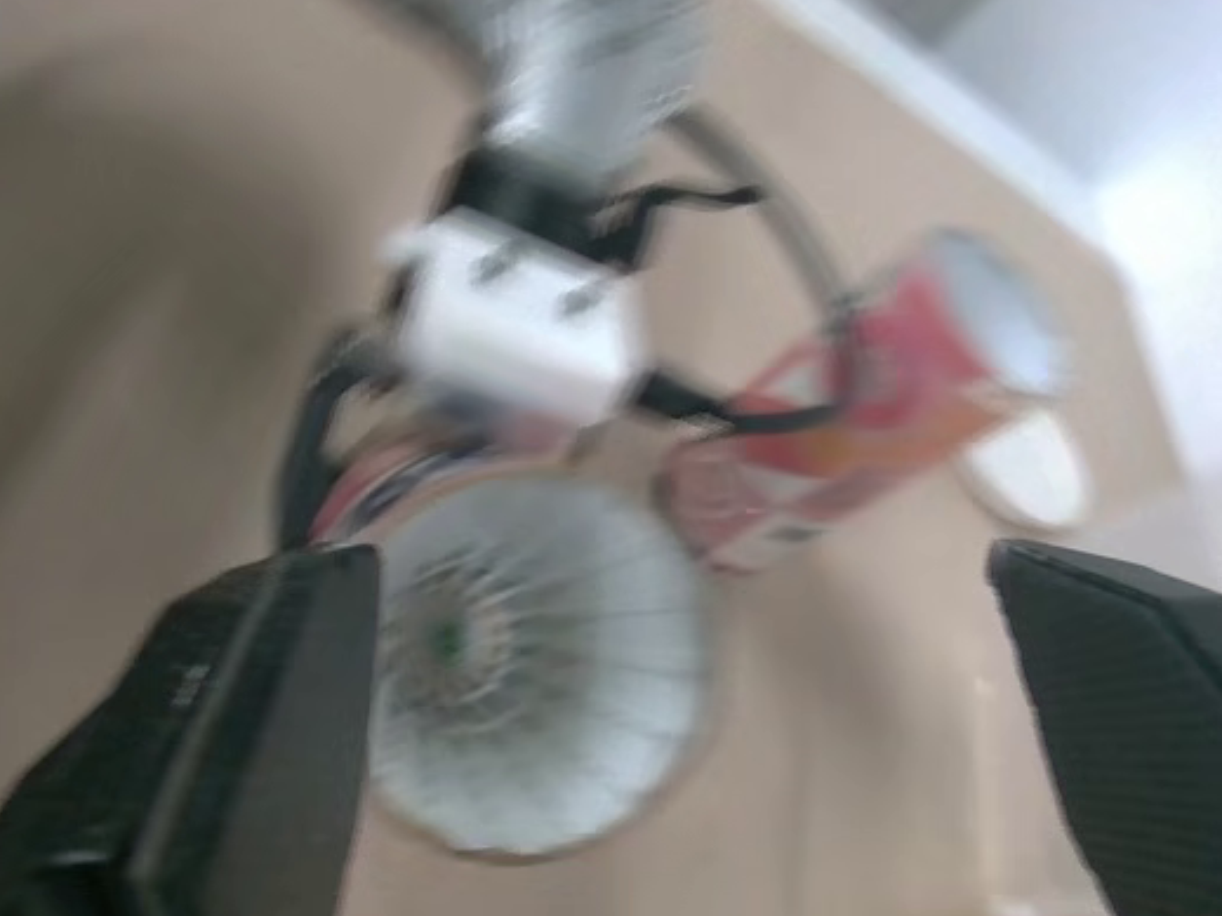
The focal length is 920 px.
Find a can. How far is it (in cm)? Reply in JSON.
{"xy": [954, 349], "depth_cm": 26.9}
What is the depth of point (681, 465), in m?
0.364
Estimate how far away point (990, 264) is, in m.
0.286
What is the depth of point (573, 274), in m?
0.229
